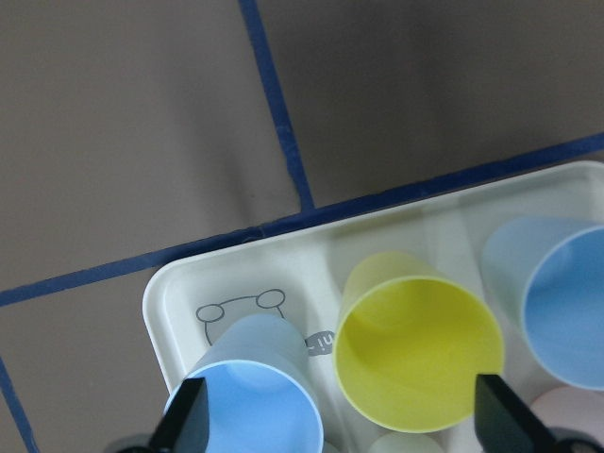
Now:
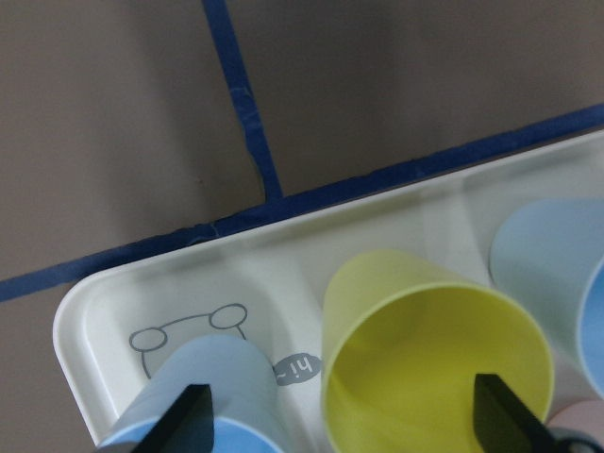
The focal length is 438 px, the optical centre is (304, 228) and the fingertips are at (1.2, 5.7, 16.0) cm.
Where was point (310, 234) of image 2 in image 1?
[335, 238]
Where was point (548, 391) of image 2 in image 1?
[500, 366]
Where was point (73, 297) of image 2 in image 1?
[157, 278]
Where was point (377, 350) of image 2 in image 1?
[380, 328]
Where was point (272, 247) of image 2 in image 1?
[304, 247]
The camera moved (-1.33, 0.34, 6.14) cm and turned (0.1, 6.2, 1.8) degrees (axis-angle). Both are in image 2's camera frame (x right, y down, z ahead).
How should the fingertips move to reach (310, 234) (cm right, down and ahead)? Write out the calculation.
Same point in image 1: (335, 238)
Lens distortion: small
With the camera's turn undone = (335, 238) rotated by (-0.1, -6.2, -1.8) degrees = (288, 239)
Disparity in x = 288 − 310 = -22 px
Pixels from centre = 288 − 304 = -16 px
Depth = (focal length × move right − pixels from centre × move ahead) / disparity = (438 × (-1.33) − (-16) × 6.14) / (-22) = (-582.54 − (-98.24)) / (-22) = -484.3 / (-22) = 22.0 cm
Right of the camera = (x − centre x) × depth / focal length = (310 − 304) × 22.0 / 438 = 0.3 cm
Down from the camera = (y − centre y) × depth / focal length = (234 − 228) × 22.0 / 438 = 0.3 cm
From the fingertips = (right, down, depth) − fingertips = (0.3, 0.3, 22.0) − (1.2, 5.7, 16.0) = (-0.9, -5.4, 6.0) cm
Between the fingers? no
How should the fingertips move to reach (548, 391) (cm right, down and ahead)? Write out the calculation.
Same point in image 1: (500, 366)
Lens distortion: small
With the camera's turn undone = (500, 366) rotated by (-0.1, -6.2, -1.8) degrees = (450, 356)
Disparity in x = 450 − 548 = -98 px
Pixels from centre = 450 − 304 = 146 px
Depth = (focal length × move right − pixels from centre × move ahead) / disparity = (438 × (-1.33) − 146 × 6.14) / (-98) = (-582.54 − 896.44) / (-98) = -1478.98 / (-98) = 15.1 cm
Right of the camera = (x − centre x) × depth / focal length = (548 − 304) × 15.1 / 438 = 8.4 cm
Down from the camera = (y − centre y) × depth / focal length = (391 − 228) × 15.1 / 438 = 5.6 cm
From the fingertips = (right, down, depth) − fingertips = (8.4, 5.6, 15.1) − (1.2, 5.7, 16.0) = (7.2, -0.1, -0.9) cm
Between the fingers? no
